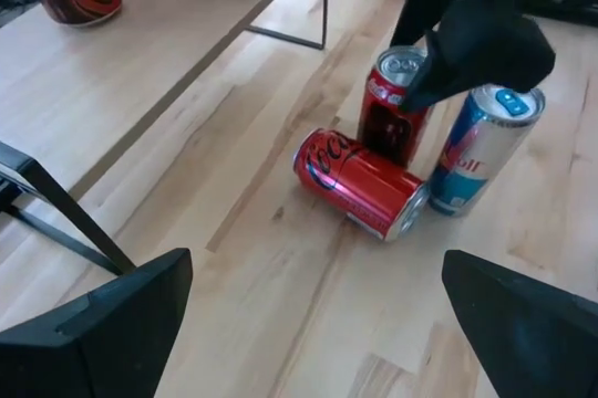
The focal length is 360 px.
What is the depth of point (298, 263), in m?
0.344
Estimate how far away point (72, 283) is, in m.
0.342
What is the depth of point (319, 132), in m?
0.350
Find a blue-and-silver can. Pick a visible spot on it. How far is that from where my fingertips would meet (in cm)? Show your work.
Where the fingertips would meet: at (318, 265), depth ≈ 11.0 cm
Blue-and-silver can: at (475, 149), depth ≈ 28.4 cm
Ahead = object depth − fingertip depth = 28.4 − 11.0 = 17.4 cm
Right of the fingertips ≈ 14.1 cm
Down from the fingertips ≈ -6.1 cm
Straight-line distance = √(ahead² + right² + down²) = √(17.4² + 14.1² + (-6.1)²) = 23.2 cm
